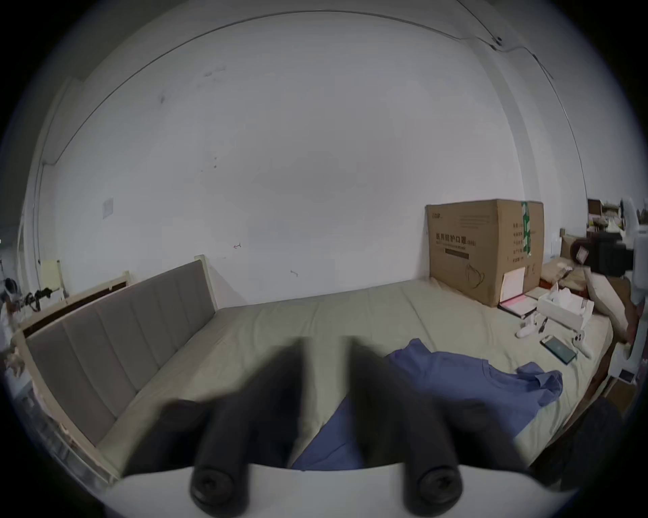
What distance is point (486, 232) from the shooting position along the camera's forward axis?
66.9 centimetres

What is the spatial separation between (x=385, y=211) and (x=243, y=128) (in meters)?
1.076

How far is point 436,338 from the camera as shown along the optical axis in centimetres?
57.6

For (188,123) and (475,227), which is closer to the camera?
(475,227)

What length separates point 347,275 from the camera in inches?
47.29

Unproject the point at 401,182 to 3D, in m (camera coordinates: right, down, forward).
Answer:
(0.500, -0.502, 1.126)

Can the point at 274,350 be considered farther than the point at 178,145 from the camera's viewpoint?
No

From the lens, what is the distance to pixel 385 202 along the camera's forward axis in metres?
1.144

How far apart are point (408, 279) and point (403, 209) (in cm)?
47.6

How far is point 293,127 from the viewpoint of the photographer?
101.2cm

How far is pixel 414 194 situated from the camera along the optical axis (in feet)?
3.756

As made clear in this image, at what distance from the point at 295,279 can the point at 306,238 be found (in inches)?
10.39

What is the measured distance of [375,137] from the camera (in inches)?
41.69

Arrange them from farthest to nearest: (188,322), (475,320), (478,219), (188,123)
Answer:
1. (188,123)
2. (188,322)
3. (478,219)
4. (475,320)

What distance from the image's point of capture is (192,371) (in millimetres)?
530

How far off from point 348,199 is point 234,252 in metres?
0.778

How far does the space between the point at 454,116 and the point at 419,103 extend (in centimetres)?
33.8

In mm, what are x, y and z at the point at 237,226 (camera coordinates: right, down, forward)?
(-533, -208, 1097)

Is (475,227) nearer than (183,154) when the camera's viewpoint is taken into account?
Yes

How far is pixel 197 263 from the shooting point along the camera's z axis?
3.321 feet

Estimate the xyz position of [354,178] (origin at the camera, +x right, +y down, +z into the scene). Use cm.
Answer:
(18.5, -50.2, 110.3)

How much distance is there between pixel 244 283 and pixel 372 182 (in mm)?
1038

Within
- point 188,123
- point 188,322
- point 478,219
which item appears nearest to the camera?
point 478,219
